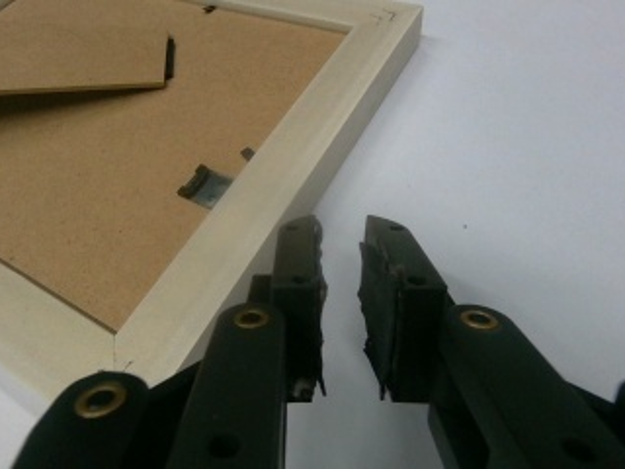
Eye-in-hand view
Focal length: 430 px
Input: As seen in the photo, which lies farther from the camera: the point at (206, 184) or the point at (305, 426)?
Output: point at (206, 184)
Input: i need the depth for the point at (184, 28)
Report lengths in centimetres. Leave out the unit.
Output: 20.4
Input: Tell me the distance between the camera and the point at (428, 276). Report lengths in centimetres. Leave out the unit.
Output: 7.8
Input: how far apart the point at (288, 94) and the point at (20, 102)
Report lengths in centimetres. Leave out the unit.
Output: 12.7
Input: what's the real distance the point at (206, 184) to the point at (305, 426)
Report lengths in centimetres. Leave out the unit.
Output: 8.6
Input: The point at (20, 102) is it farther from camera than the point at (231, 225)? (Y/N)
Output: Y
